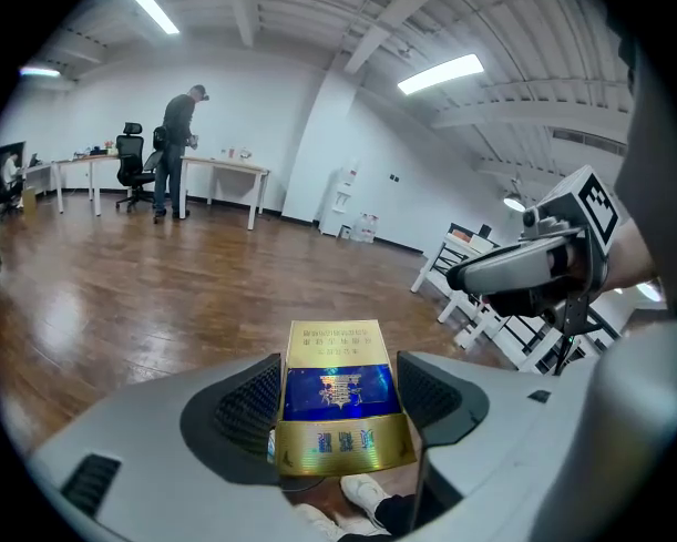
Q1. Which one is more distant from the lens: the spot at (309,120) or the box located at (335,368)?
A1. spot at (309,120)

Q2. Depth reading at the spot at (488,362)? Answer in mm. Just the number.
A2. 1087

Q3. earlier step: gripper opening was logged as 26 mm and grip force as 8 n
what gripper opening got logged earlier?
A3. the gripper opening was logged as 26 mm.

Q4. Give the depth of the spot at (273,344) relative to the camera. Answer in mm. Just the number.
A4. 780

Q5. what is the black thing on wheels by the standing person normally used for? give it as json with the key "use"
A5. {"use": "sitting on"}

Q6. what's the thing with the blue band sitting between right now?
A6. the two gripper jaws

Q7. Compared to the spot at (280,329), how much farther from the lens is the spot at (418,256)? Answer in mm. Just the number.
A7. 2825

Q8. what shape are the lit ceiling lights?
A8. long rectangles

